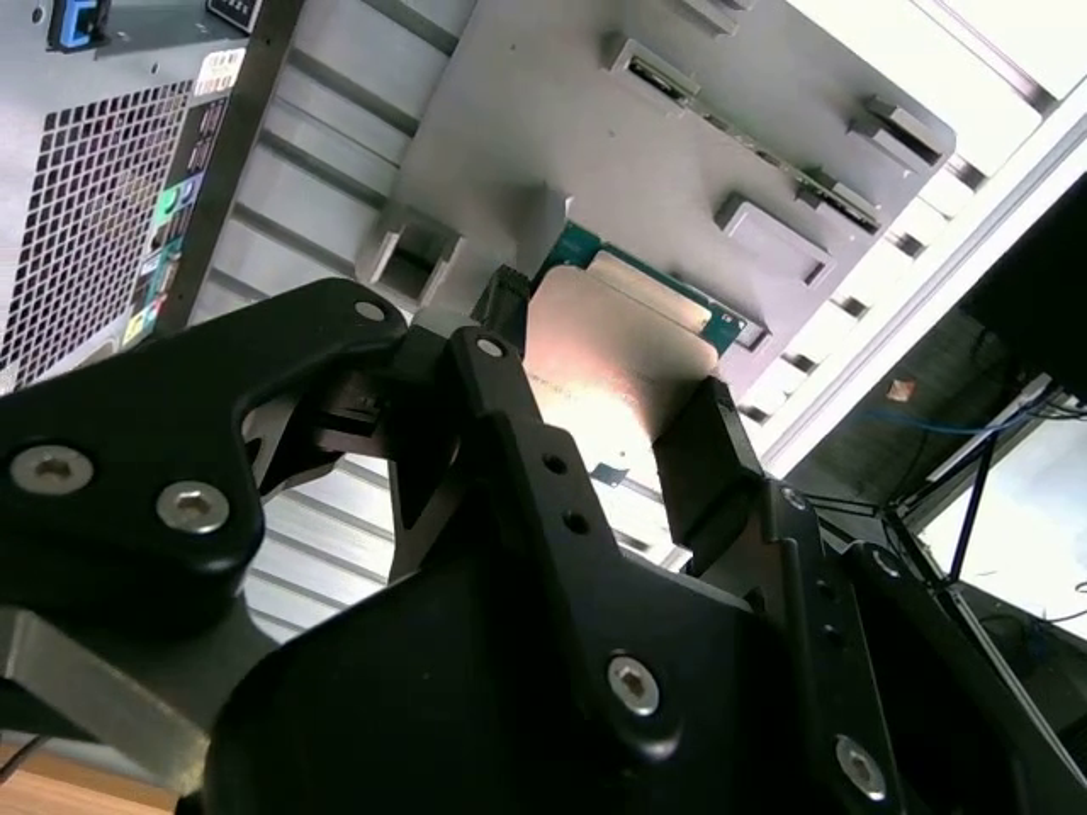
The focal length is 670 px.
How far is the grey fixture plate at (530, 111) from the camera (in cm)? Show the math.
True size ≈ 21.6 cm
Edges: (459, 44), (865, 250)
Size in pixels = √((865 − 459)² + (250 − 44)²) = 455 px
Depth = focal length × true size / size in pixels = 670 × 21.6 / 455 = 31.8 cm
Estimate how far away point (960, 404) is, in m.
1.36
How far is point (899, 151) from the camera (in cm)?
28.6
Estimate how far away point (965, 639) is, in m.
0.10
